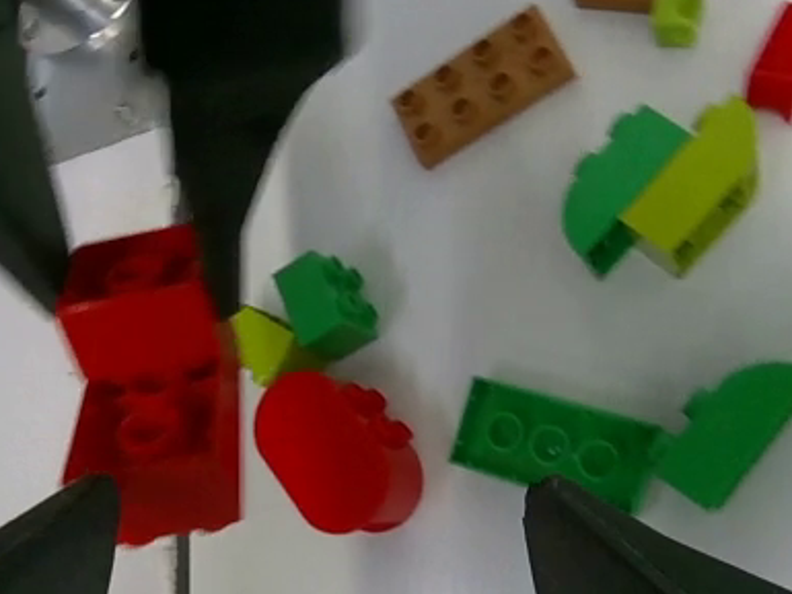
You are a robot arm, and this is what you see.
From the camera's angle, does the green brick seen at [334, 321] head right if it's pushed away from the yellow-green brick seen at [704, 188]?

no

To carry the yellow-green brick seen at [704, 188] over to the green brick seen at [334, 321], should the arm head toward the right side of the frame?

no

